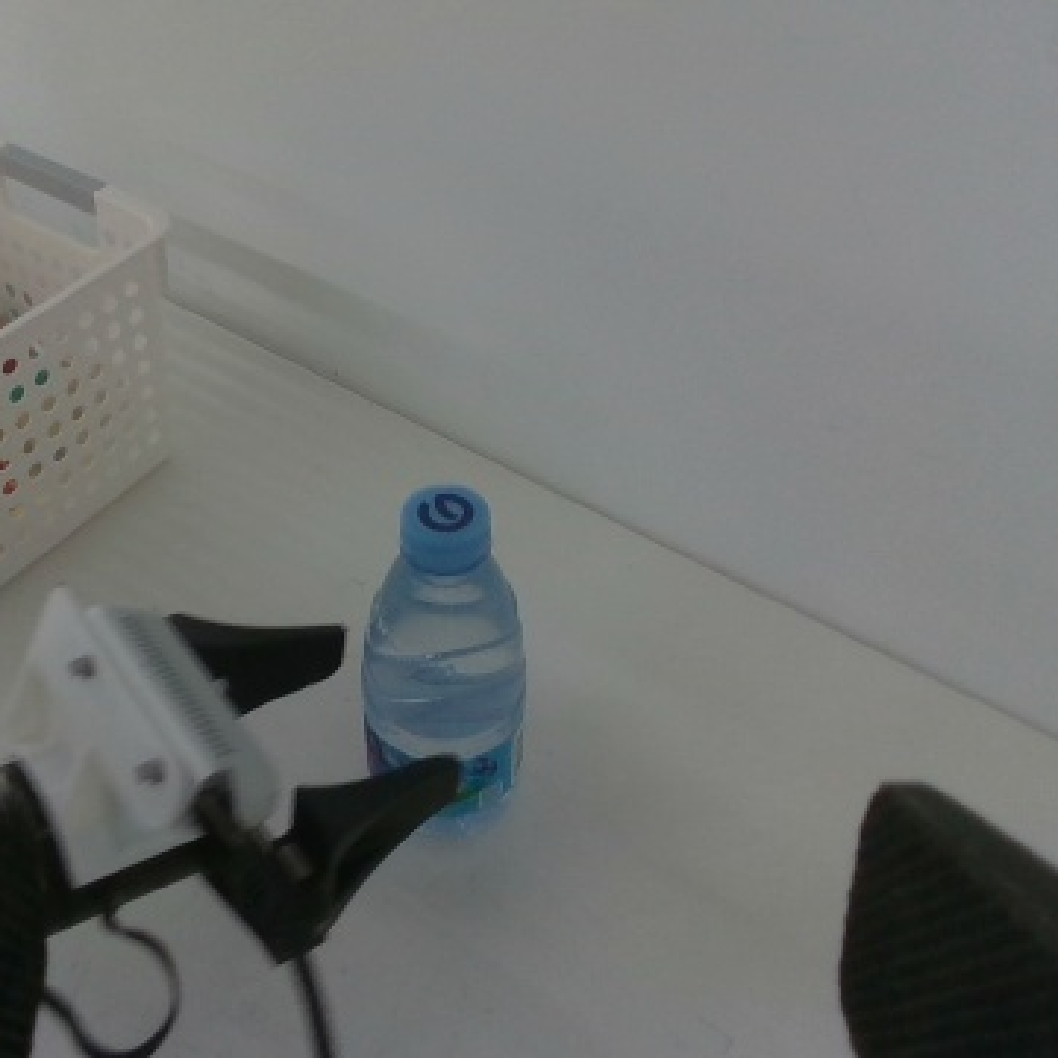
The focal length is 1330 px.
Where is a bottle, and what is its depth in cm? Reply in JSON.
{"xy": [448, 659], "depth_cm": 46.9}
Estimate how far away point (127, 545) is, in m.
0.685
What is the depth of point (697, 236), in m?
0.551
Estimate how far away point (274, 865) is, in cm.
40.7
